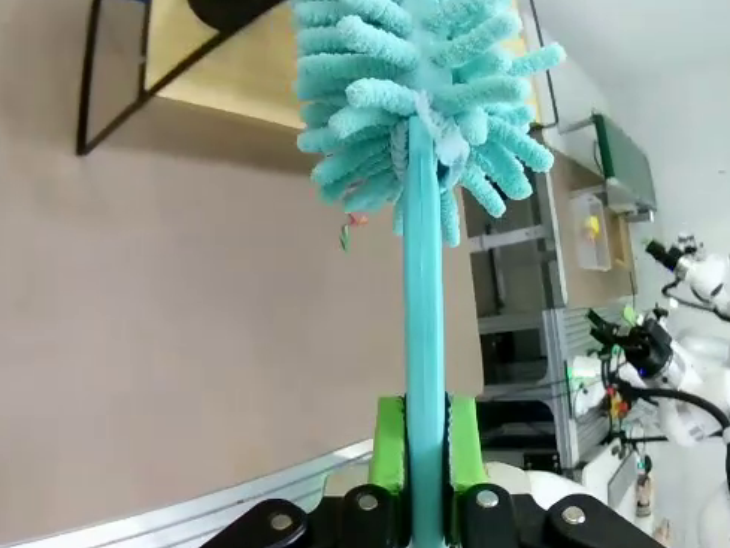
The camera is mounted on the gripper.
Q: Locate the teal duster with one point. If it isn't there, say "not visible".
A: (408, 48)
